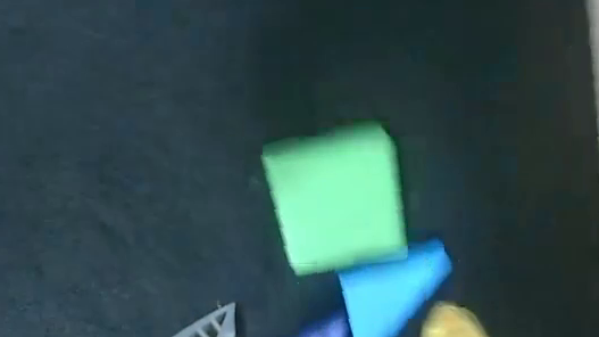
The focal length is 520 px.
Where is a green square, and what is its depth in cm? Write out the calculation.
Position in the image: (334, 182)
Edge pixels: (325, 135), (350, 264)
Apparent span = √((350 - 325)² + (264 - 135)²) = 131 px
Actual span ≈ 3.8 cm
Distance = focal length · actual span / apparent span = 520 · 3.8 / 131 = 15.1 cm
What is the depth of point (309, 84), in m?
0.140
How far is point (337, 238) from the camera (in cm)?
15.0
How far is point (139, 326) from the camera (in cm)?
17.3
